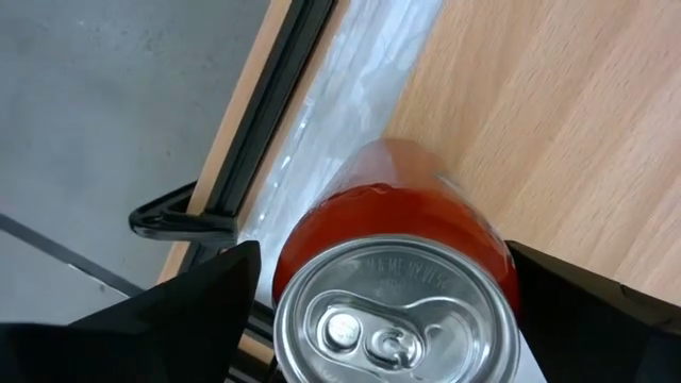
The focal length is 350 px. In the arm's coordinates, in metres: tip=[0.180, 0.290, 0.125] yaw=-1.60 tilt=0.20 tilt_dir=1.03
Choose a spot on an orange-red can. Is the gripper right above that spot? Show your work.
Orange-red can: at (394, 230)
Where the gripper would land: (375, 255)
Offset right in the image ≈ 0.007 m
Offset up in the image ≈ 0.020 m
Image right, in the arm's axes = (cos(yaw), sin(yaw)) = (cos(-1.60), sin(-1.60)) = (-0.029, -1.000)
Image up, in the arm's axes = (-sin(yaw), cos(yaw)) = (1.000, -0.029)
Move = offset right * image right + offset up * image up = 0.007 * (-0.029, -1.000) + 0.020 * (1.000, -0.029) = (0.020, -0.008) m
Target = tip + move = (0.180, 0.290) + (0.020, -0.008) = (0.200, 0.282) m
Distance to move = sqrt(0.020^2 + (-0.008)^2) = 0.022 m
Lined up (within 0.02 m)? 0.022 >= 0.02, so no
